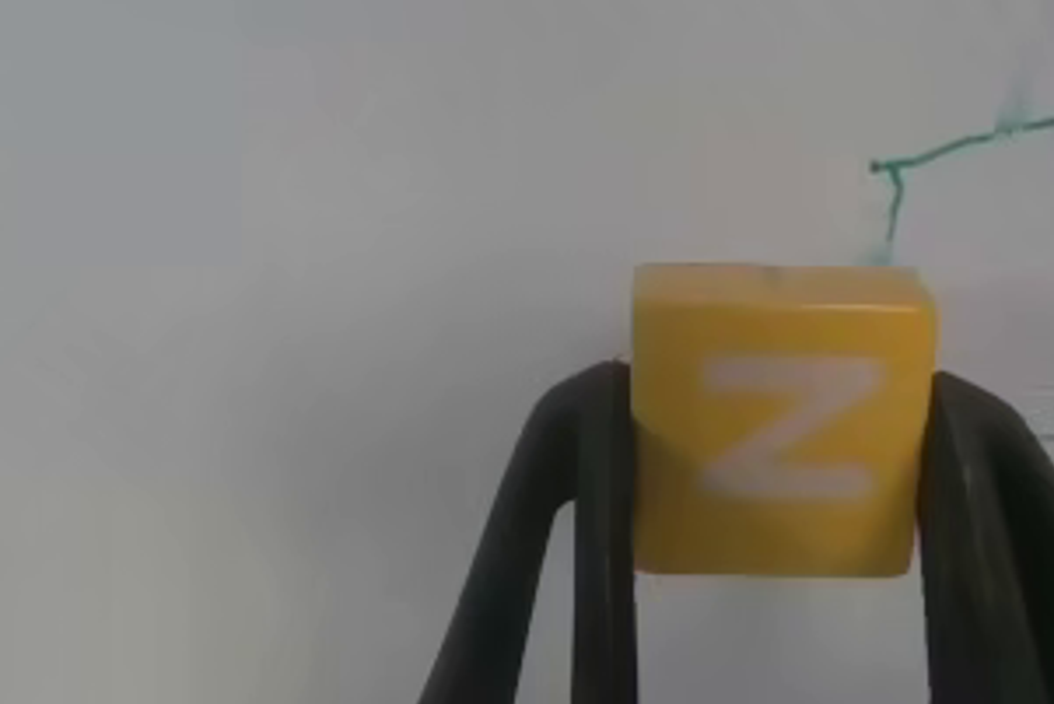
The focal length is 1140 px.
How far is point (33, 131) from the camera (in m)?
0.146
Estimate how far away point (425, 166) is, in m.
0.151
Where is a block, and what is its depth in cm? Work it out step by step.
Position in the image: (786, 355)
Edge pixels: (779, 572), (786, 267)
Size in the image = sqrt((786 - 779)^2 + (572 - 267)^2) = 305 px
Actual size: about 3.2 cm
Distance = focal length * actual size / size in the image = 1140 * 3.2 / 305 = 12.0 cm
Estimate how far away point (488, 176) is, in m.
0.153
